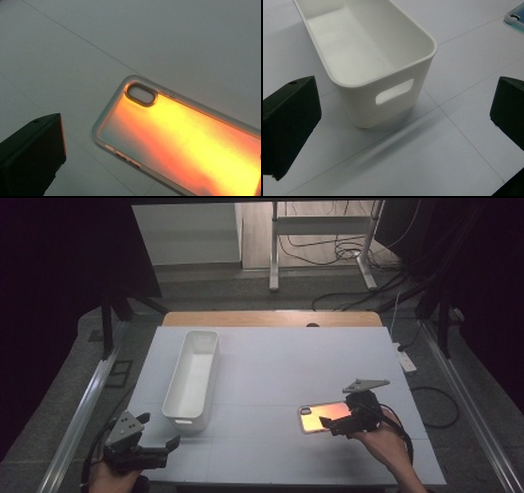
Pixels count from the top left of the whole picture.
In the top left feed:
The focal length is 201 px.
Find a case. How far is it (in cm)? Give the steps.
Position in the image: (161, 170)
Opposite edges: (168, 186), (212, 110)
Size in the image = √((212 - 168)² + (186 - 110)²) = 88 px
True size ≈ 7.8 cm
Depth = focal length × true size / size in the image = 201 × 7.8 / 88 = 17.8 cm
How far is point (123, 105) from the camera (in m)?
0.196
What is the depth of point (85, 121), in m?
0.195
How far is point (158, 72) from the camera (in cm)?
20.7
